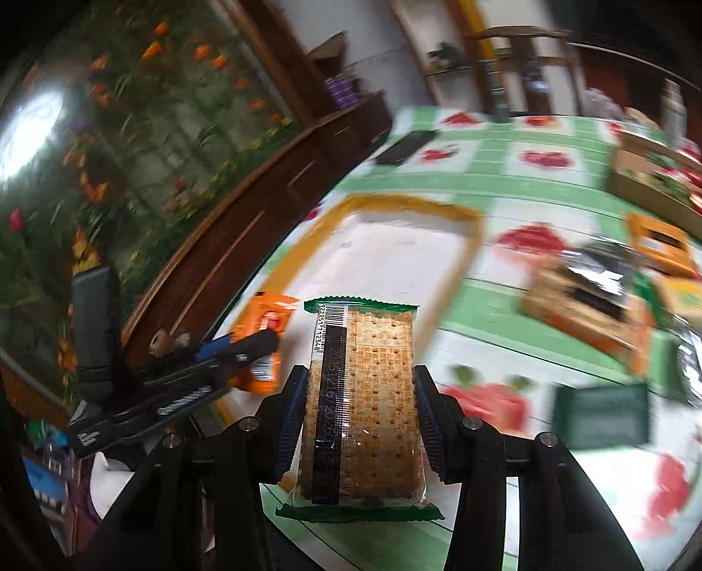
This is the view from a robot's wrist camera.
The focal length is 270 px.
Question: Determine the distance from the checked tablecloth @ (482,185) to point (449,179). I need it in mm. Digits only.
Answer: 56

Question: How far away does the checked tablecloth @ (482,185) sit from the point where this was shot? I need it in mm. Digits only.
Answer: 318

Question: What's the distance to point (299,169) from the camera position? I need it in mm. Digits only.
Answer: 1194

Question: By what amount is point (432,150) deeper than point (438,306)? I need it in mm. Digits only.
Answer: 237

